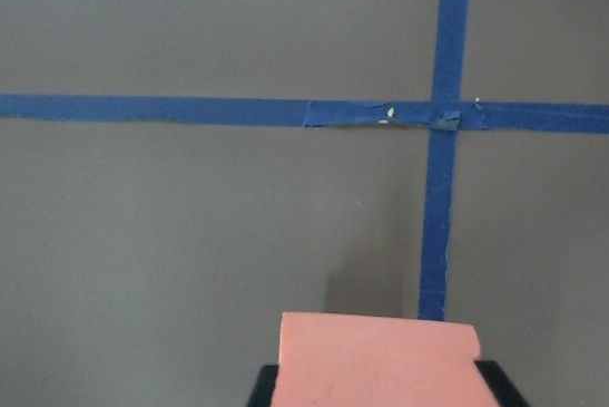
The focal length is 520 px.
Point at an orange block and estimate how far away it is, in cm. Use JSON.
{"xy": [375, 391], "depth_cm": 13.2}
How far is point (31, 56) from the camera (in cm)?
20.0
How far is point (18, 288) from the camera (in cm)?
21.2
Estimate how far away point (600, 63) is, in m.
0.179
